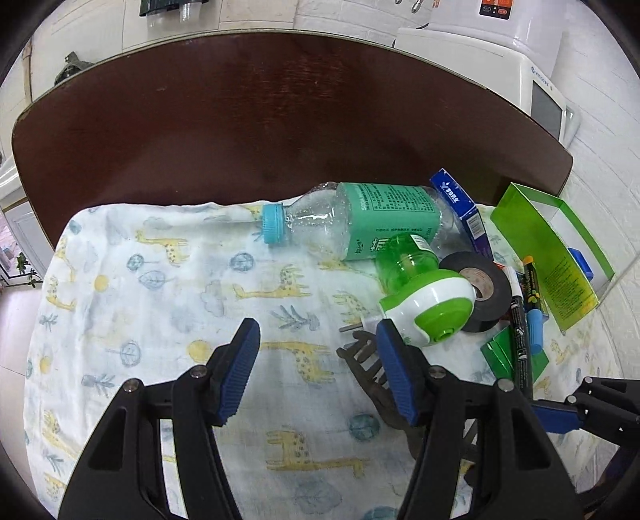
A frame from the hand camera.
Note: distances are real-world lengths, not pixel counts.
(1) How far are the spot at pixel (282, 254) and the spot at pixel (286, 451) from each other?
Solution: It comes to 144 millimeters.
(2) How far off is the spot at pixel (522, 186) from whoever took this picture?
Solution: 254 millimeters from the camera.
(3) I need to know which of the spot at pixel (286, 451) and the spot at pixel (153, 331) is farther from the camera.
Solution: The spot at pixel (153, 331) is deeper.
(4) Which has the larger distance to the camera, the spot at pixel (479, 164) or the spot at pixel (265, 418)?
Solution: The spot at pixel (479, 164).
